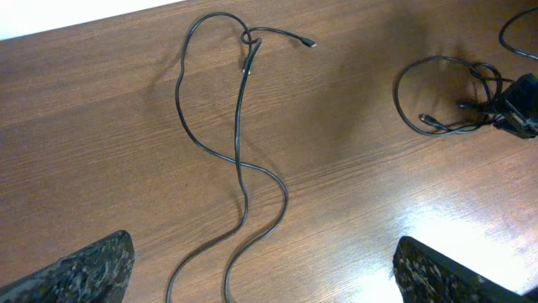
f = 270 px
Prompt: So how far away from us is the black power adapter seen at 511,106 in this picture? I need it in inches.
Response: 17.8

